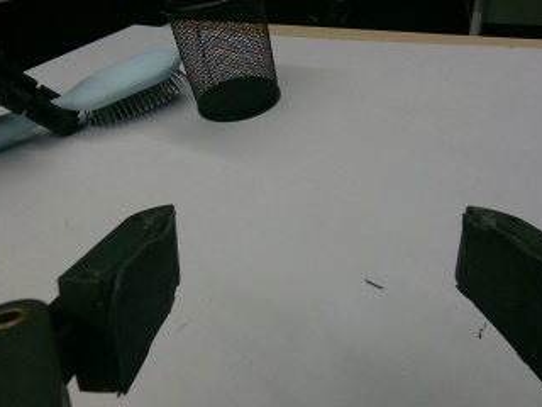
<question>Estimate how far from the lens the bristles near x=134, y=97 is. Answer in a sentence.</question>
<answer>The estimated depth of the bristles near x=134, y=97 from the camera is 14.9 inches.</answer>
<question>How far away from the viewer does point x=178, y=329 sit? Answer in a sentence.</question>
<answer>Point x=178, y=329 lies at roughly 7.4 inches from the camera.</answer>
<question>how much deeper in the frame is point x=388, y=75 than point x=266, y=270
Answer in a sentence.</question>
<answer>Measured from the camera, point x=388, y=75 sits behind point x=266, y=270 by 5.9 inches.</answer>
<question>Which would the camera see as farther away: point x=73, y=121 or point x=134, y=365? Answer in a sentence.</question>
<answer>Looking at point x=73, y=121 and point x=134, y=365, the one further back is point x=73, y=121.</answer>
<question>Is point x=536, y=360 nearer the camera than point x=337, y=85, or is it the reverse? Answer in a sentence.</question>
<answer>Comparing point x=536, y=360 with point x=337, y=85, the nearer to the camera is point x=536, y=360.</answer>
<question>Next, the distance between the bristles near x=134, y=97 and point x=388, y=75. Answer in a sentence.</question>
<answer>Measured in 3D, the distance from the bristles near x=134, y=97 to point x=388, y=75 is 10.1 inches.</answer>
